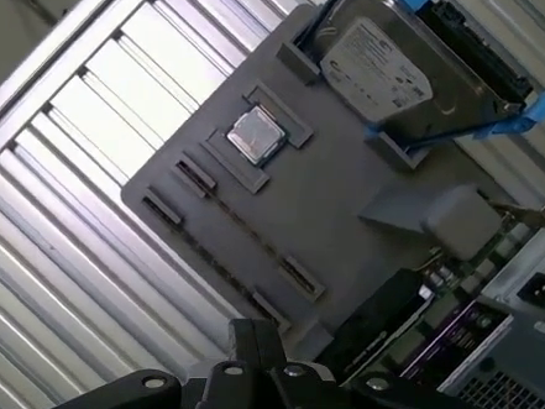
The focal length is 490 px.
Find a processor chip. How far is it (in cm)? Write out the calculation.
Pixel: (257, 136)
Edges: (240, 118), (274, 152)
Apparent size = √((274 - 240)² + (152 - 118)²) = 48 px
Physical size ≈ 3.5 cm
Depth = focal length × physical size / apparent size = 490 × 3.5 / 48 = 35.7 cm
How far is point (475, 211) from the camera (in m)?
0.235
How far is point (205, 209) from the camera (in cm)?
37.0
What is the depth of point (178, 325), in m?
0.379
